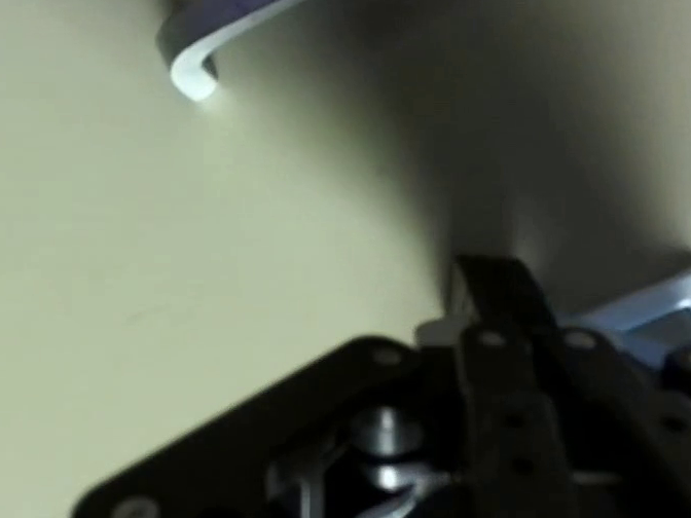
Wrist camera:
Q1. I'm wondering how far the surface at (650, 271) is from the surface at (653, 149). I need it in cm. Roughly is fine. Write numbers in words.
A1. four centimetres

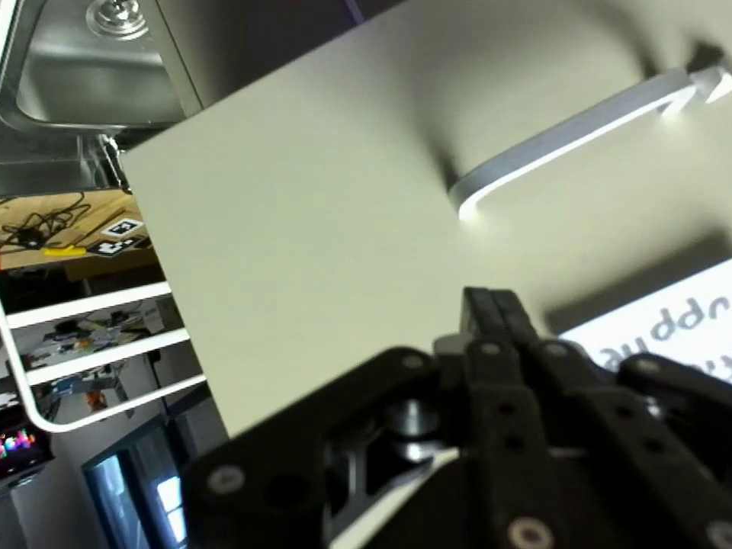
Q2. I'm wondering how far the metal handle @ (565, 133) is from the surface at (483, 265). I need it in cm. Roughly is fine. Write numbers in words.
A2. six centimetres

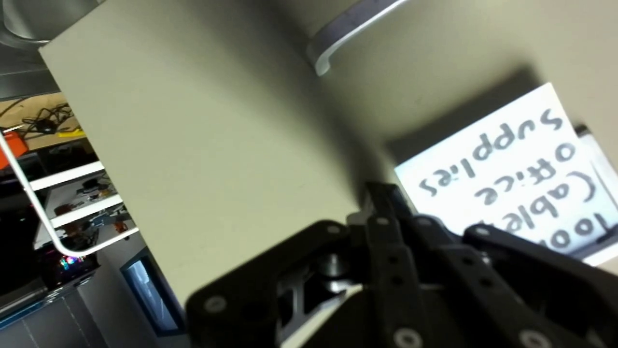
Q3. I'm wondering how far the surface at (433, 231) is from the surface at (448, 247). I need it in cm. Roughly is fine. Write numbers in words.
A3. two centimetres

